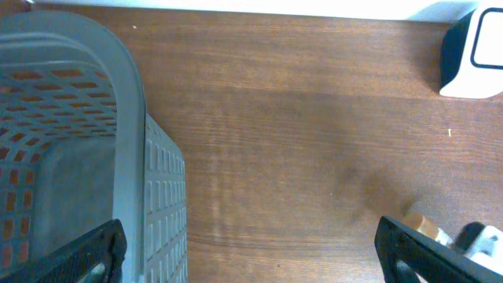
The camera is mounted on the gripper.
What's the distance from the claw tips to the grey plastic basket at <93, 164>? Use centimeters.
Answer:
Estimated at 43.0 cm.
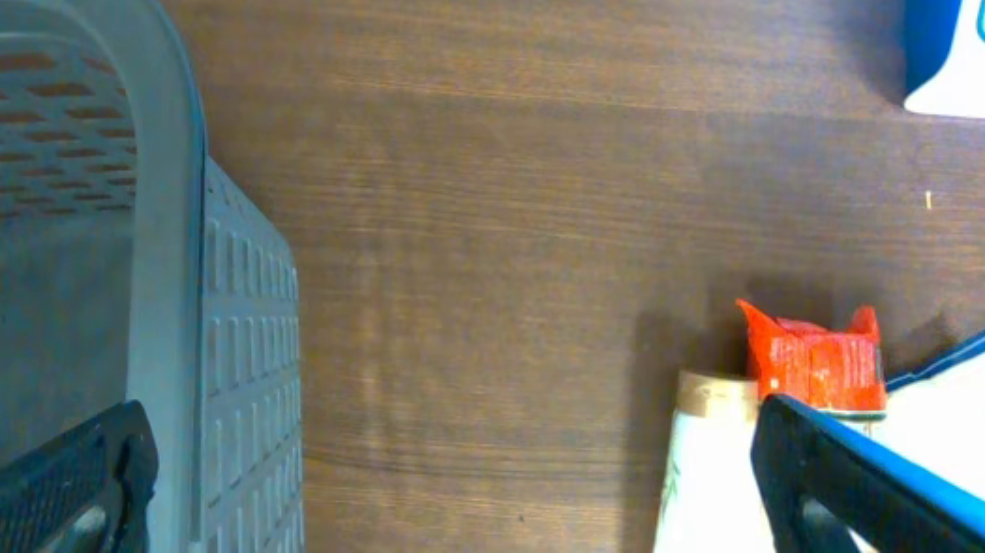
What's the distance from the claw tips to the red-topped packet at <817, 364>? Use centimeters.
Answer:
Estimated at 36.5 cm.
